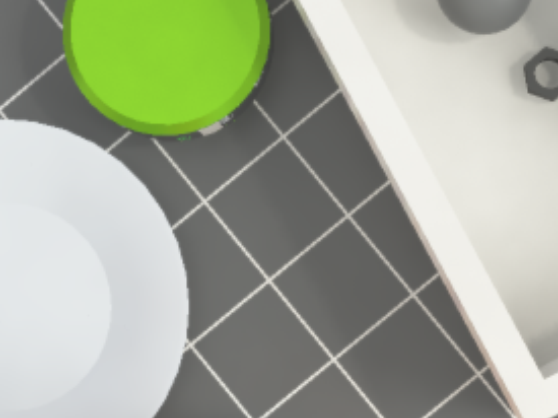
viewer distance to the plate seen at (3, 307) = 79.5 cm.
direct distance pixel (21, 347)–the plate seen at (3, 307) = 1.9 cm.
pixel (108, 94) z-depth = 76.6 cm.
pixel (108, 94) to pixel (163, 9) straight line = 4.1 cm.
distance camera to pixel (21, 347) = 79.4 cm.
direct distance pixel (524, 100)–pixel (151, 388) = 19.6 cm.
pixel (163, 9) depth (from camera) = 76.6 cm.
